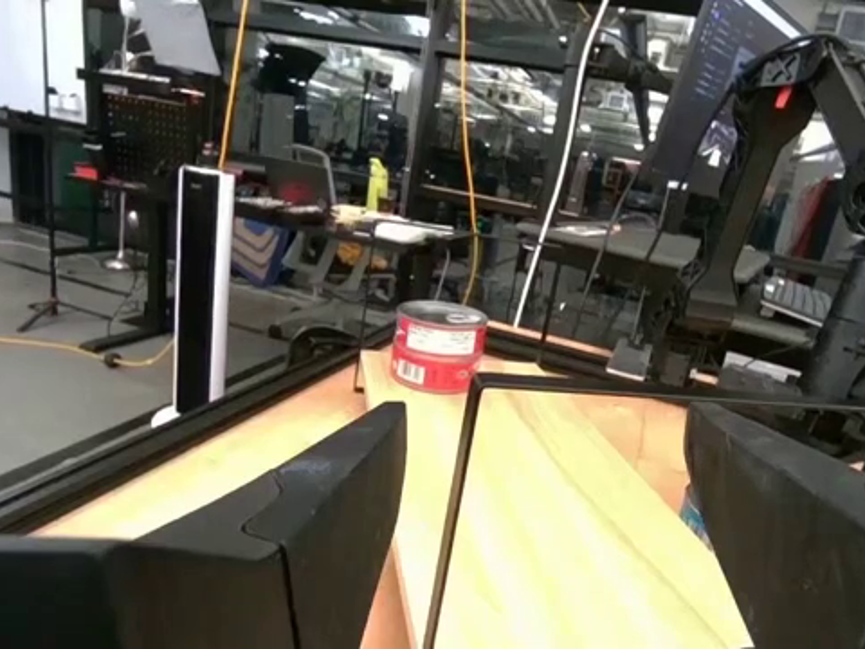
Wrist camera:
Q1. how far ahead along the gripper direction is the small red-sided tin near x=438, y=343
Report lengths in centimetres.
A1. 38.7 cm

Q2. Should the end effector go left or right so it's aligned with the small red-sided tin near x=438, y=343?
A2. left

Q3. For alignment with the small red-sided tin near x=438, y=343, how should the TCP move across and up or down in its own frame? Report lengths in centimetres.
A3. left by 6.0 cm, then down by 13.2 cm

